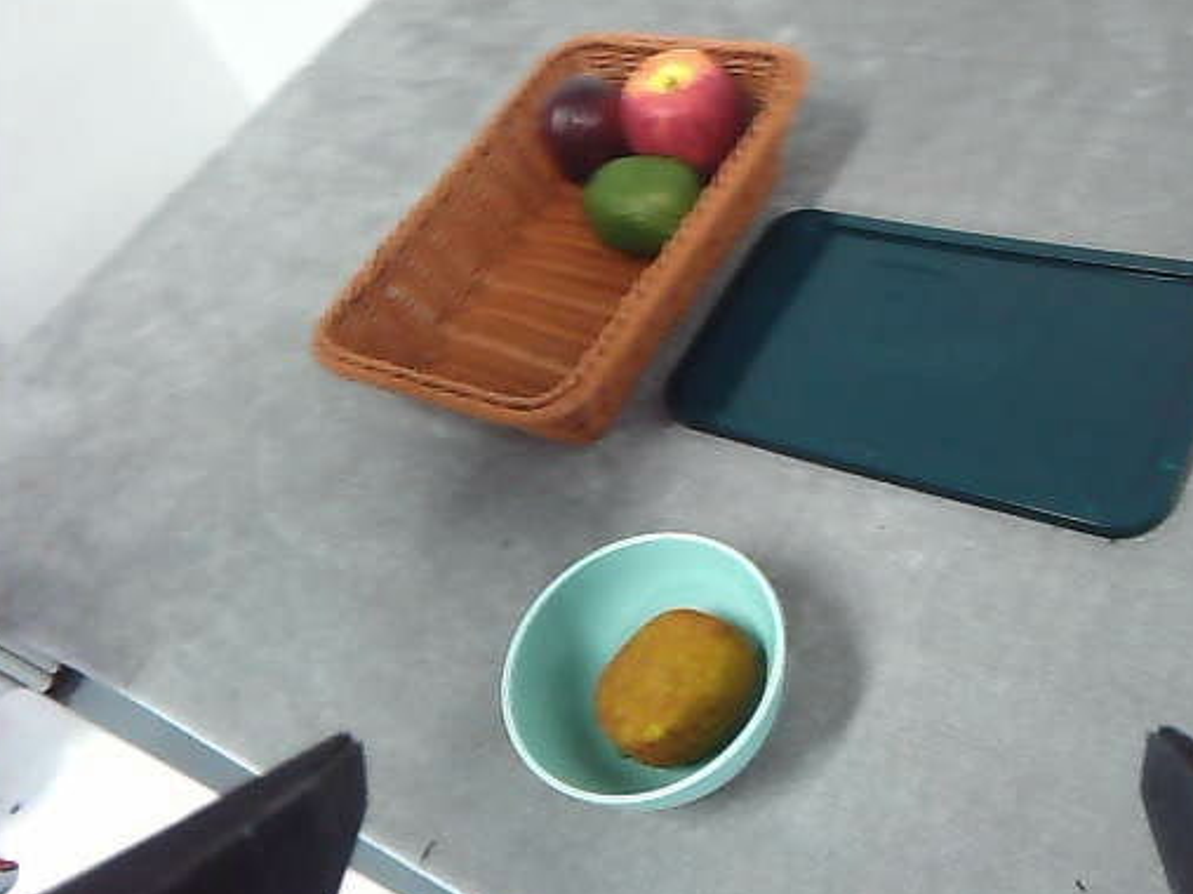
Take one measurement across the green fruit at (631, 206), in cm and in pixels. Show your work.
Real span ≈ 5.8 cm
Edges: (606, 243), (665, 158)
Span in the image = √((665 - 606)² + (243 - 158)²) = 103 px
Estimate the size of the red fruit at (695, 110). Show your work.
Real span ≈ 7.0 cm
Edges: (627, 87), (743, 127)
Span in the image = √((743 - 627)² + (127 - 87)²) = 123 px
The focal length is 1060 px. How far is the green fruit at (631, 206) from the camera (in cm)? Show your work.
Depth = focal length × real span / span in the image = 1060 × 5.8 / 103 = 59.7 cm
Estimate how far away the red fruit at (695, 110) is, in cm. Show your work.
Depth = focal length × real span / span in the image = 1060 × 7.0 / 123 = 60.3 cm
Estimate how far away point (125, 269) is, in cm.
79.4
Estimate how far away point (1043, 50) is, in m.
0.661
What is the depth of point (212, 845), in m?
0.095
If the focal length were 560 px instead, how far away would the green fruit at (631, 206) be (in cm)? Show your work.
Depth = focal length × real span / span in the image = 560 × 5.8 / 103 = 31.5 cm
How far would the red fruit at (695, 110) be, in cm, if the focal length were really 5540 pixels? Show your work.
Depth = focal length × real span / span in the image = 5540 × 7.0 / 123 = 315.3 cm
